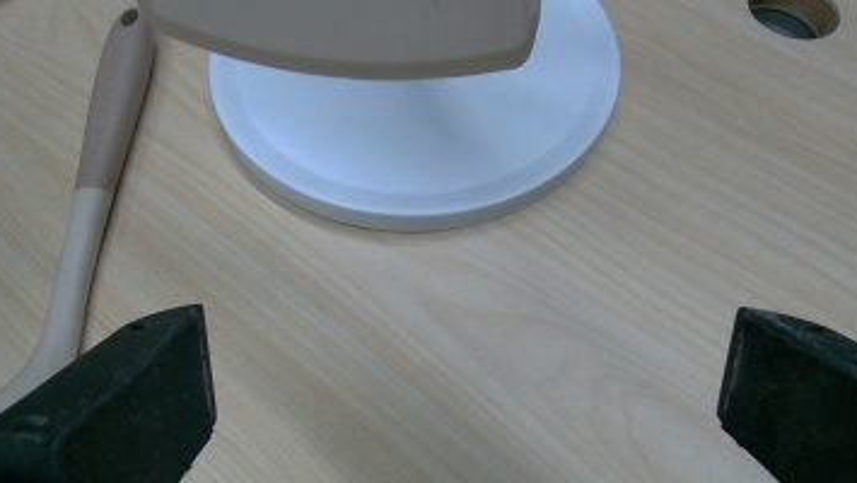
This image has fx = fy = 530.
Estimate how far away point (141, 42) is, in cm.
26.8
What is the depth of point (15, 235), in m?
0.236
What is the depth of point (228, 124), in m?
0.248
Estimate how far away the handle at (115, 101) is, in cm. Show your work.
True size ≈ 2.2 cm
Opposite edges: (93, 95), (139, 108)
Size in pixels = √((139 - 93)² + (108 - 95)²) = 48 px
Depth = focal length · true size / size in pixels = 530 · 2.2 / 48 = 24.3 cm
